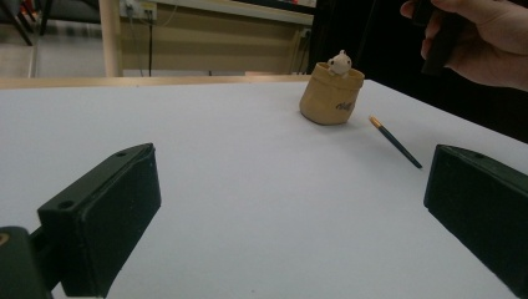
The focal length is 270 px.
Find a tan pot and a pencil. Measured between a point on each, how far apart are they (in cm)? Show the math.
Tan pot: pixel (326, 104), depth ~ 38.7 cm
Pencil: pixel (375, 121), depth ~ 44.6 cm
Gap across the image ~ 9.6 cm
Depth gap = 44.6 - 38.7 = 5.9 cm
Total distance = sqrt(gap across the image**2 + depth gap**2) = sqrt(9.6**2 + 5.9**2) = 11.3 cm
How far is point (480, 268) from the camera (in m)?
0.217
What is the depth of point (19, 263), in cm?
4.7
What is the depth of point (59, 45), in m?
2.638
